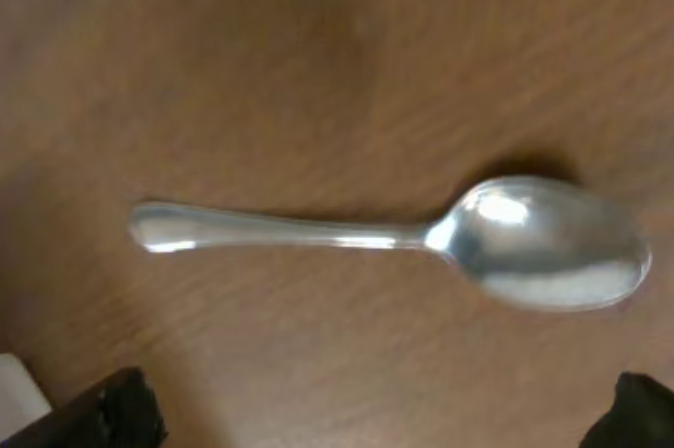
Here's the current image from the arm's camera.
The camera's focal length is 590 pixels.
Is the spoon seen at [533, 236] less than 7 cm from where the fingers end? No.
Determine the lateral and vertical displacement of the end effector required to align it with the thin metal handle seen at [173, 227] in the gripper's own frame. 8.4 cm to the left; 4.4 cm down.
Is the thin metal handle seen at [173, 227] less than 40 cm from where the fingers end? Yes.
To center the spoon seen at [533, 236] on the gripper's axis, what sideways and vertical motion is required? 4.8 cm to the right; 2.2 cm down.
